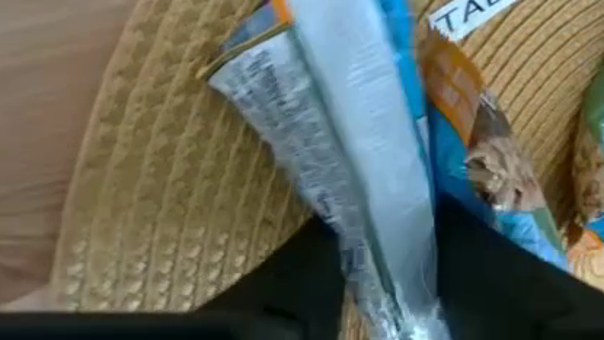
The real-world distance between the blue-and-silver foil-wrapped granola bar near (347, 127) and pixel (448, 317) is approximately 1.7 inches.
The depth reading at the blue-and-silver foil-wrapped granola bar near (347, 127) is 3.1 inches.
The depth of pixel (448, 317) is 3.6 inches.
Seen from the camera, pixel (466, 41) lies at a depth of 4.1 inches.
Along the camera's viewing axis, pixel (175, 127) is 3.4 inches out.
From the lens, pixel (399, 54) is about 3.0 inches away.
